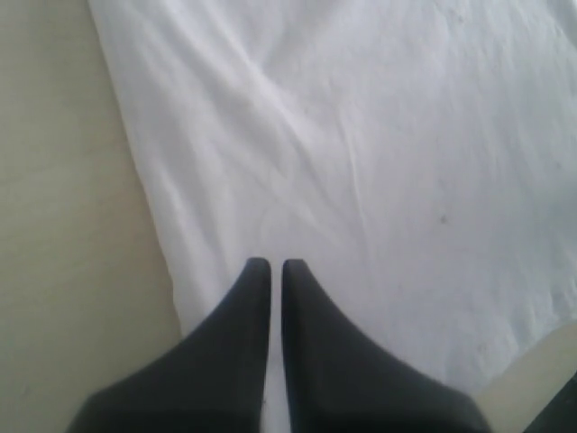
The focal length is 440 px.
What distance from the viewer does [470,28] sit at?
0.838ft

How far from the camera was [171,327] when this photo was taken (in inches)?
6.14

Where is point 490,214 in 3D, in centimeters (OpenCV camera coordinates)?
(11.7, 1.0, 25.5)

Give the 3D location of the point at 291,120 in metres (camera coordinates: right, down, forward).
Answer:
(0.002, -0.032, 0.187)

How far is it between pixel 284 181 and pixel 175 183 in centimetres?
4.6

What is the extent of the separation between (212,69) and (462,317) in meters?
0.179

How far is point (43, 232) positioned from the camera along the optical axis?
138 mm

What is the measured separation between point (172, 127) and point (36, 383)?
9.1cm

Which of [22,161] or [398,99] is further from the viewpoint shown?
[398,99]

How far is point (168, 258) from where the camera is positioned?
157mm

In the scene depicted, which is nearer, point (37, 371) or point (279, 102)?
point (37, 371)

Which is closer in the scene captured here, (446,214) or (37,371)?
(37,371)

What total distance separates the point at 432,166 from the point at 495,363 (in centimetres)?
11.7

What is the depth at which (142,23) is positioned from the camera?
157mm

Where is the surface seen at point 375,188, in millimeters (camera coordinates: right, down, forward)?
(42, -4, 211)

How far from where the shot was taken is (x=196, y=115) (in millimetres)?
165

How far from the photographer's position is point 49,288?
13.7 centimetres

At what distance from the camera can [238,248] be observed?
6.73 inches

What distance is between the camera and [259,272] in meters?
0.105

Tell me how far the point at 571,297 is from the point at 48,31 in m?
0.324

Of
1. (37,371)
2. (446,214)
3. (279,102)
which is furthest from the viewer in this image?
(446,214)

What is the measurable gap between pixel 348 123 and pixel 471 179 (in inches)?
3.51

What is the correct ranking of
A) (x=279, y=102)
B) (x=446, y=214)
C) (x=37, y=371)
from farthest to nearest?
(x=446, y=214), (x=279, y=102), (x=37, y=371)
